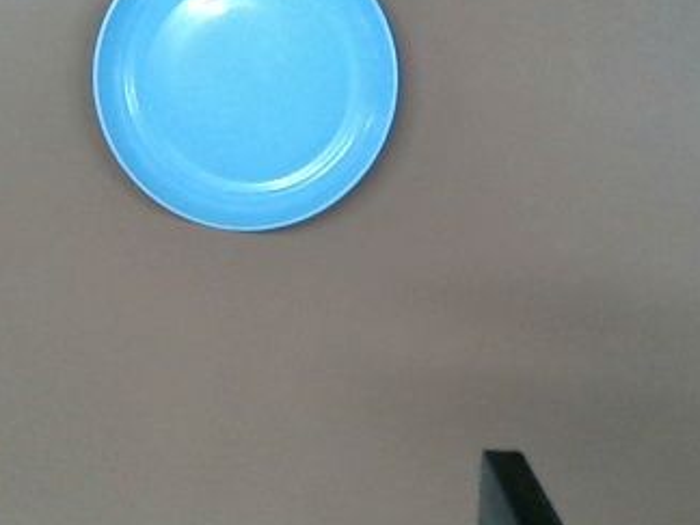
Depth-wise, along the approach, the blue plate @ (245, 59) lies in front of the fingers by 40.8 cm.
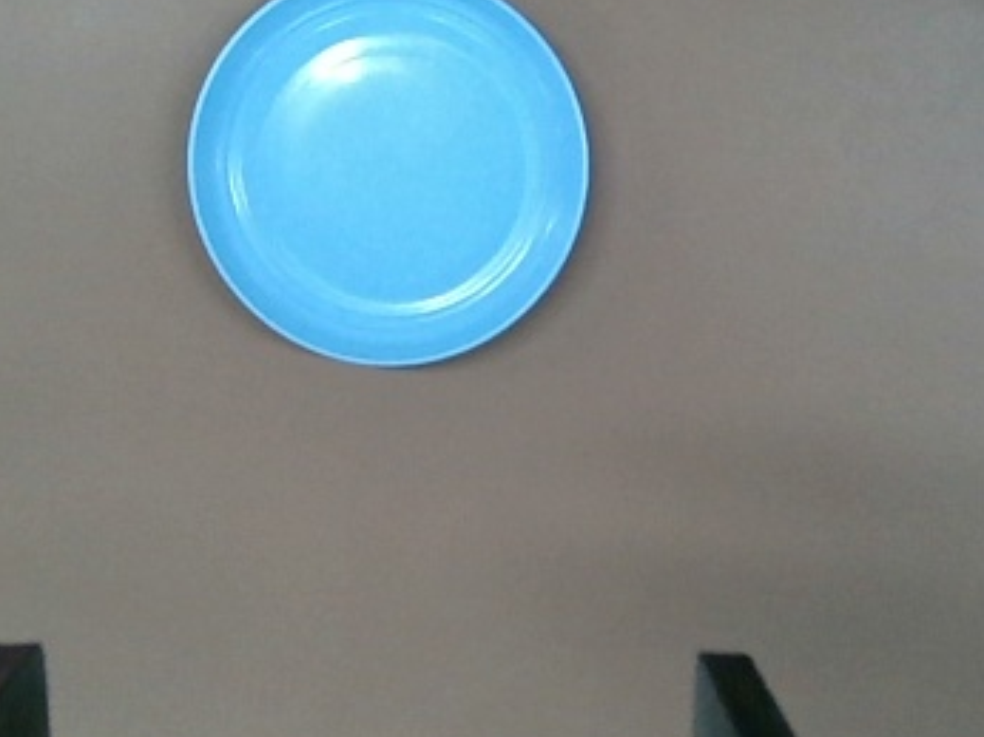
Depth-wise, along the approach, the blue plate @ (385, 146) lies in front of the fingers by 40.9 cm.
